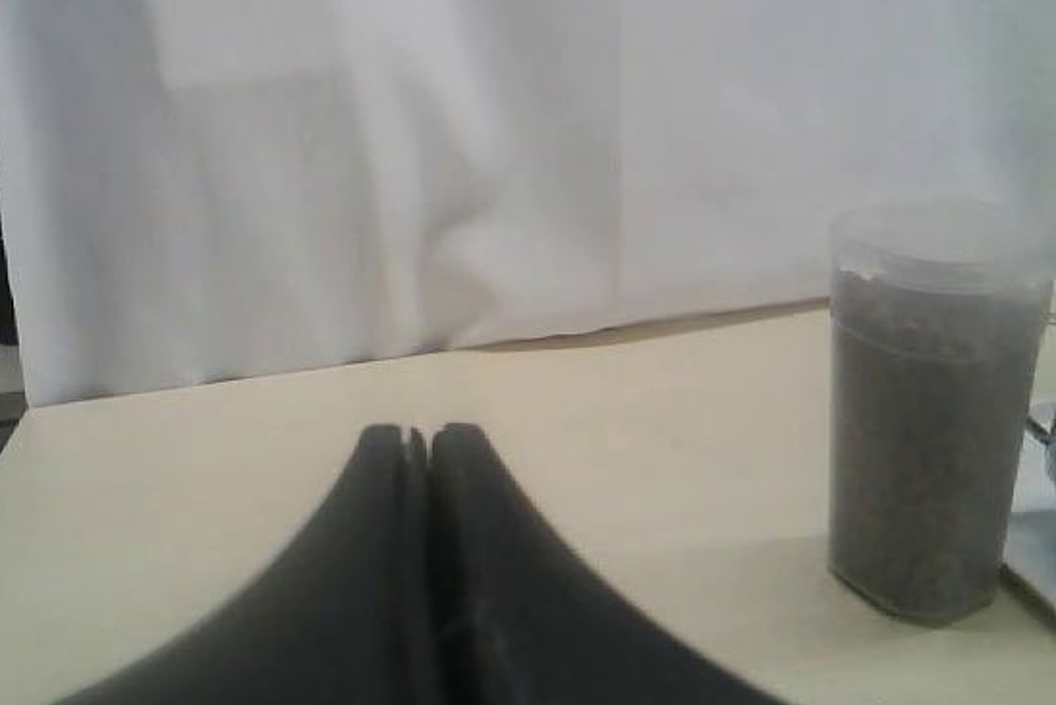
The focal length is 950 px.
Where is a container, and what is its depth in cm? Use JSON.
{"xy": [943, 282], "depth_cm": 37.7}
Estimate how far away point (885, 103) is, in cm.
70.9
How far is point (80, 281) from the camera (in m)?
0.694
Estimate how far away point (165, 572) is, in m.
0.526
